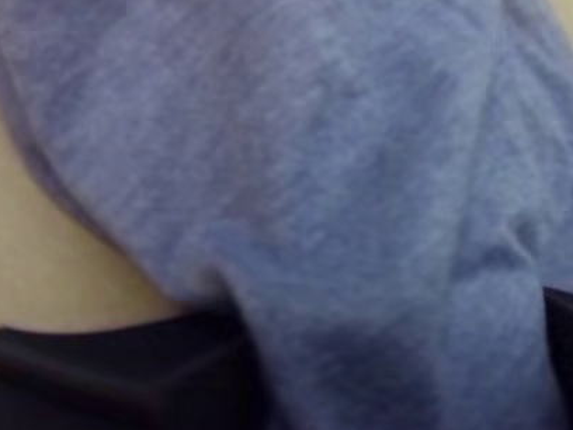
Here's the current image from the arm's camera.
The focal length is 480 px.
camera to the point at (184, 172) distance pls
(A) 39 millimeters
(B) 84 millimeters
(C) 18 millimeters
B
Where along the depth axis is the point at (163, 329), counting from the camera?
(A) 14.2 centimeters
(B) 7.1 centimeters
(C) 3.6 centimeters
B
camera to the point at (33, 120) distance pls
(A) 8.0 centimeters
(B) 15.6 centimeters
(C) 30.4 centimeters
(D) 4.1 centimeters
A
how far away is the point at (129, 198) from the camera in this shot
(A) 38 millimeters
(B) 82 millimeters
B
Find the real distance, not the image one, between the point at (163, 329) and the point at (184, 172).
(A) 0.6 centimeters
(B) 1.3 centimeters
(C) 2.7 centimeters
C
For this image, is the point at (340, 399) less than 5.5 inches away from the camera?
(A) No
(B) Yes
B
